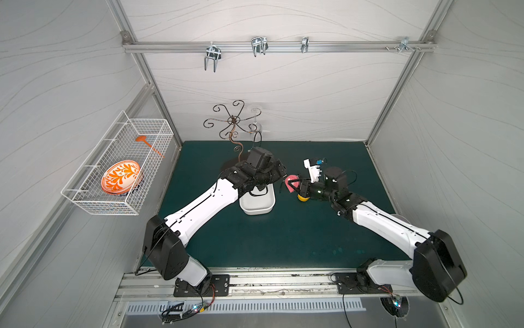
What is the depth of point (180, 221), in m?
0.44
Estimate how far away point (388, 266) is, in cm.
58.6
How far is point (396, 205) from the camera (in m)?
1.02
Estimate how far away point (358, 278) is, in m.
0.68
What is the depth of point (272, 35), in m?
0.81
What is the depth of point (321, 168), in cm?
74.2
